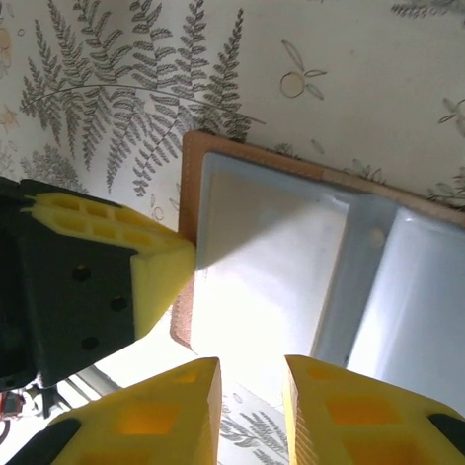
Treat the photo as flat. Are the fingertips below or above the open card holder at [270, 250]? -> below
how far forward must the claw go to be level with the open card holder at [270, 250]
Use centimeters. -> 5.0 centimeters
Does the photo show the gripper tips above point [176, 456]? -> yes
